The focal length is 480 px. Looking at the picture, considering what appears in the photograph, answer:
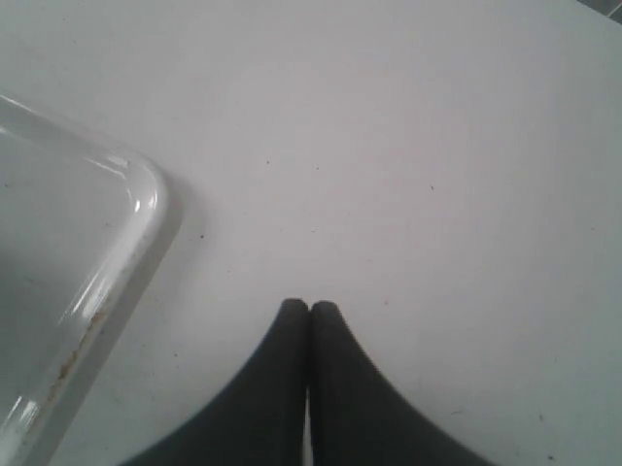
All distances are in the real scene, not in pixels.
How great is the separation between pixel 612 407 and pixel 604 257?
0.09 metres

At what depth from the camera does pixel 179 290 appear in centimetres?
23.7

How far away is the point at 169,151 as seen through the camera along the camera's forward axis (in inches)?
10.36

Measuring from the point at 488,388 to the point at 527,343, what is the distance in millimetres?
36

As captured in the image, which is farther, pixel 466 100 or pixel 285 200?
pixel 466 100

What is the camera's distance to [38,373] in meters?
0.21

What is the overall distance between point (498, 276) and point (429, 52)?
0.522 feet

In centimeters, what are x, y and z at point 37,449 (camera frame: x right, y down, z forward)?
(-11.3, 9.9, 20.1)

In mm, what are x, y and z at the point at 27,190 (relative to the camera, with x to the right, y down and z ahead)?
(-138, -10, 237)

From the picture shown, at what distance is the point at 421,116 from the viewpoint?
31.0 centimetres

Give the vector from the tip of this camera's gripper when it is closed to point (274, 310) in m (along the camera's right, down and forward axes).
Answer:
(-0.017, 0.018, 0.123)

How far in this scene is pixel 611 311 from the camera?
0.935 feet

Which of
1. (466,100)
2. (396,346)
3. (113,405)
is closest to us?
(113,405)

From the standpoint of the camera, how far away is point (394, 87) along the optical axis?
314mm

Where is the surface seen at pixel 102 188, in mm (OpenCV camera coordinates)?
(-105, -11, 245)

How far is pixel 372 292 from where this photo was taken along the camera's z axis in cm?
25.8

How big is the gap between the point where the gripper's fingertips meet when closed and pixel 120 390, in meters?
0.14

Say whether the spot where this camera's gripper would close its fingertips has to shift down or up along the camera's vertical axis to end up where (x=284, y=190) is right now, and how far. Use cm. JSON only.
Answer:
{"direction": "up", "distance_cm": 4.3}

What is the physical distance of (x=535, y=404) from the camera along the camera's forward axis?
0.25 m

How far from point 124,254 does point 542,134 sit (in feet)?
0.90

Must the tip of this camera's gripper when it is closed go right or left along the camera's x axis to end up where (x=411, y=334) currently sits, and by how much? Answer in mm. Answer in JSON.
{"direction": "right", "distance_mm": 54}

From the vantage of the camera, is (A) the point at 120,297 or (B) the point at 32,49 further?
(B) the point at 32,49

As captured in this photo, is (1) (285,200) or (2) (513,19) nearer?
(1) (285,200)

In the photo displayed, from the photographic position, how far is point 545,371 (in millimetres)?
262

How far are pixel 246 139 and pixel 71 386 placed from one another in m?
0.15

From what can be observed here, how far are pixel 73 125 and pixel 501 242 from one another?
24.9 cm

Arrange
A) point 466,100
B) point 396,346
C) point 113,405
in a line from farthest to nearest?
point 466,100 > point 396,346 > point 113,405
